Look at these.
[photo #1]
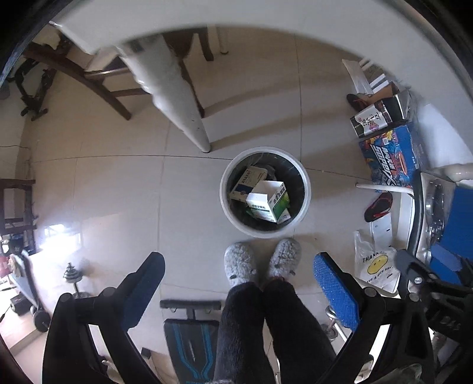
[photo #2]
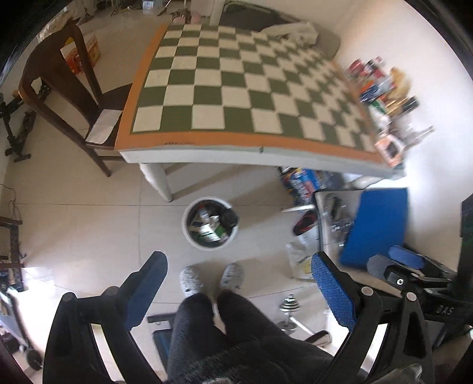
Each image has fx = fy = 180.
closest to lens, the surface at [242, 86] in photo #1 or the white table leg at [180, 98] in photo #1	the white table leg at [180, 98] in photo #1
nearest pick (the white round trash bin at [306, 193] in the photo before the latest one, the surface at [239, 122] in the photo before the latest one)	the white round trash bin at [306, 193] in the photo before the latest one
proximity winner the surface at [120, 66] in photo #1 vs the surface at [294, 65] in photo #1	the surface at [120, 66] in photo #1
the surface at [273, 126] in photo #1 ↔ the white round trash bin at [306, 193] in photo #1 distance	400 mm
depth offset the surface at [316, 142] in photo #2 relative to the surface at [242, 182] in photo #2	-705 mm
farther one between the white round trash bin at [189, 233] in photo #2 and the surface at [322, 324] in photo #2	the surface at [322, 324] in photo #2
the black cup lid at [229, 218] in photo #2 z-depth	826 mm
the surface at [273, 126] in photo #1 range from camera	735 mm
